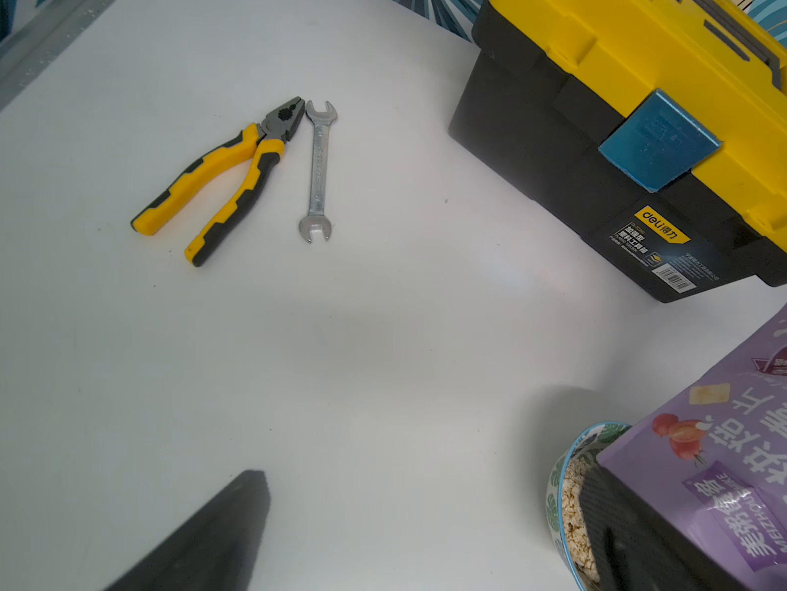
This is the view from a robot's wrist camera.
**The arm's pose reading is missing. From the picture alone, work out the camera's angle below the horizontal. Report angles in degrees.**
Approx. 65°

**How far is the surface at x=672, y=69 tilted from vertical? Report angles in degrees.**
Approx. 14°

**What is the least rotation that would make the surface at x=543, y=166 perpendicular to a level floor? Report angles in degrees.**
Approx. 6°

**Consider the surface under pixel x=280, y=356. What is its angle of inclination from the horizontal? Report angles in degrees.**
Approx. 0°

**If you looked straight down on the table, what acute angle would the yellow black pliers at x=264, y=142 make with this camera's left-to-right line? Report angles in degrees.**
Approx. 61°

